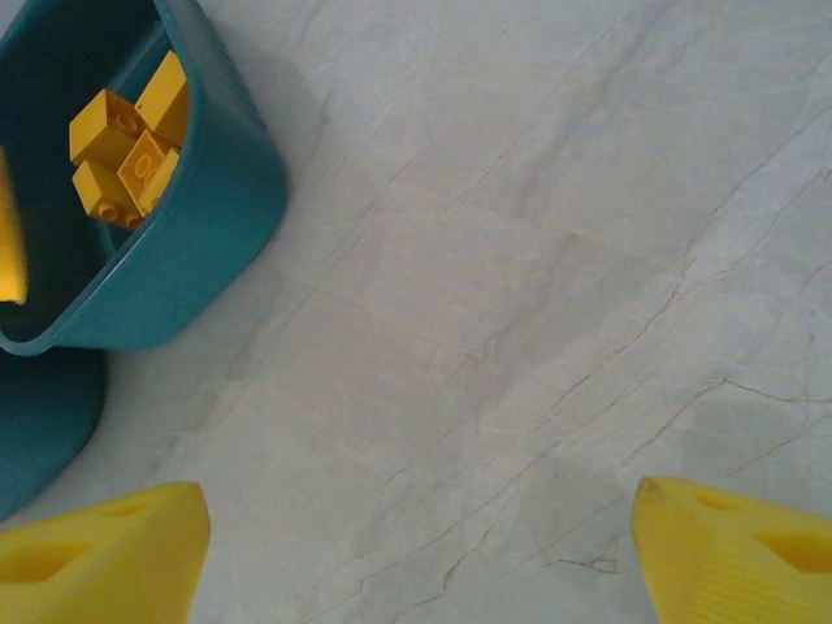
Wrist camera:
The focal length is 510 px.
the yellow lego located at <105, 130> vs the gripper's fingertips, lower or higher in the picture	higher
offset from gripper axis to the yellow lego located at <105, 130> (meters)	0.18 left / 0.04 up
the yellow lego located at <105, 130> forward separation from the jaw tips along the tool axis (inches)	10
